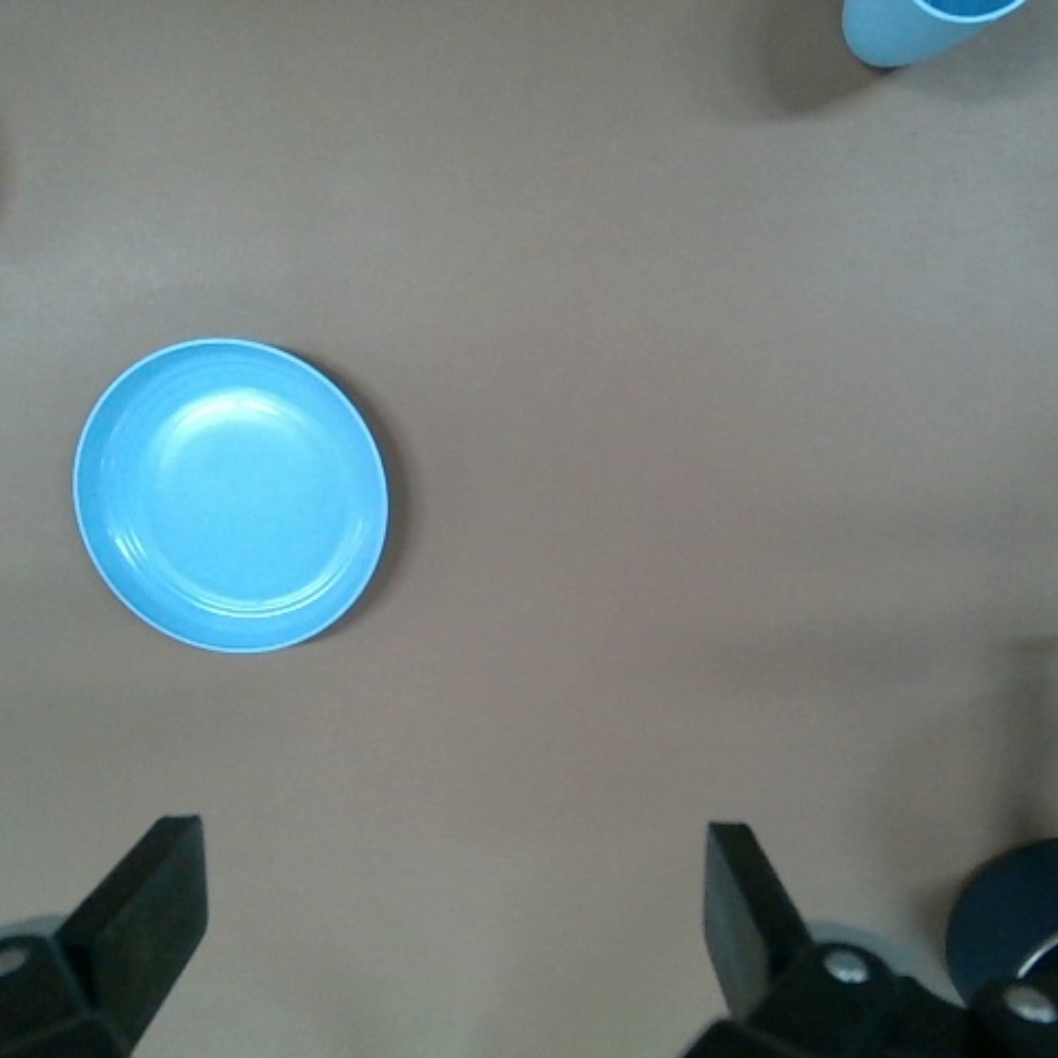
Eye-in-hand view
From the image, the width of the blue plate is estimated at twenty centimetres.
